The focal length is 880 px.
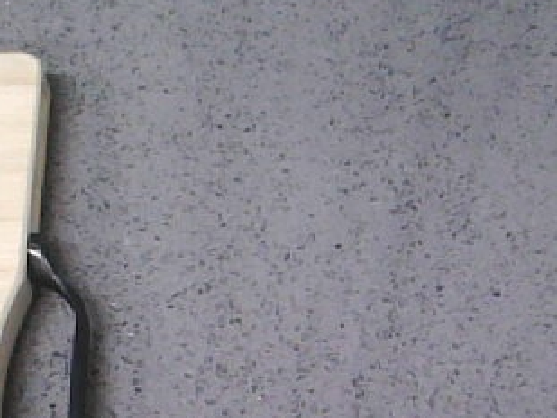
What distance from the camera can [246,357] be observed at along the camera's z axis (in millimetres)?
302

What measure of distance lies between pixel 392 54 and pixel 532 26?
0.216 feet

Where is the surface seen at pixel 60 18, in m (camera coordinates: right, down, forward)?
(-0.094, -0.082, 0.386)

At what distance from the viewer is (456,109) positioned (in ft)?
1.187

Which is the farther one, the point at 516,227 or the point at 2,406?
the point at 516,227

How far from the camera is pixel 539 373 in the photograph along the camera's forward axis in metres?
0.299

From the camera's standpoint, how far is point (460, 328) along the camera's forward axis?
1.011ft

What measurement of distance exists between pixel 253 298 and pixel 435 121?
10.9 cm

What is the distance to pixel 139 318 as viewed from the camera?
30.9 centimetres

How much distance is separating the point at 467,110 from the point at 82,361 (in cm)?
18.3

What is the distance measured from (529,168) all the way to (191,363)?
15.2 centimetres

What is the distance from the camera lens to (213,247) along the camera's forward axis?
32.5 centimetres

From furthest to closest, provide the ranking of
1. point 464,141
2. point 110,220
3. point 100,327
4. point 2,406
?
point 464,141, point 110,220, point 100,327, point 2,406

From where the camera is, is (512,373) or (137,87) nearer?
(512,373)

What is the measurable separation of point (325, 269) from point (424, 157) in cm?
6.5

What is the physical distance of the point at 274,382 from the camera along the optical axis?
296 mm

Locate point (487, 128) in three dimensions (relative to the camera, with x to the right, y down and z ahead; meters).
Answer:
(0.085, -0.033, 0.357)

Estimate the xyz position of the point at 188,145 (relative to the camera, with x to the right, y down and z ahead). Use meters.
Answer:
(-0.036, -0.025, 0.350)

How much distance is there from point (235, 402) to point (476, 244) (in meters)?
0.108

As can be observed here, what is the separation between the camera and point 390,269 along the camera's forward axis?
1.052ft

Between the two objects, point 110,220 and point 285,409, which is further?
point 110,220

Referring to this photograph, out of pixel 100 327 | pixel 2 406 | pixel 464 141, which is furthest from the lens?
pixel 464 141

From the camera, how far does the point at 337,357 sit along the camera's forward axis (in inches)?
11.89
